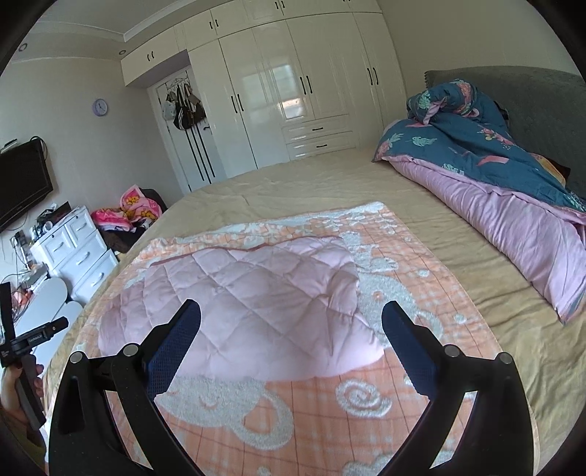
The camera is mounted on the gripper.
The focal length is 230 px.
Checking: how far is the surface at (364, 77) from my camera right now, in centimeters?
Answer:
199 cm
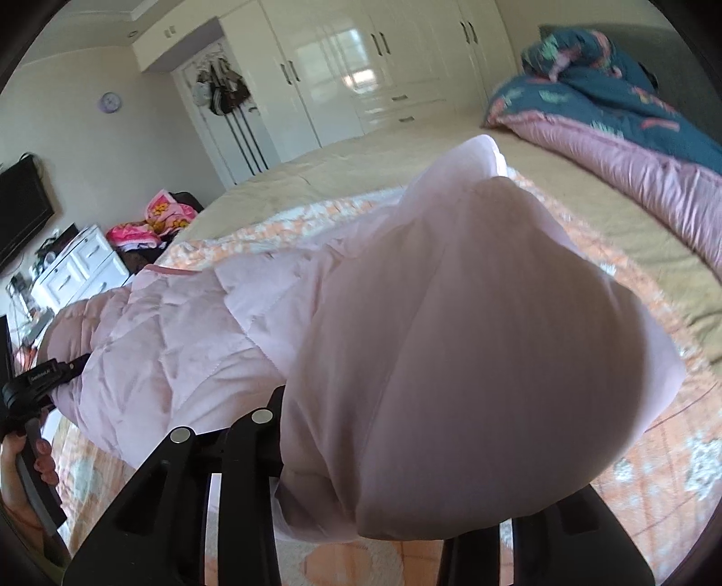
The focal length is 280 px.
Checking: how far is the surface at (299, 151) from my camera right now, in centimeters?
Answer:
225 cm
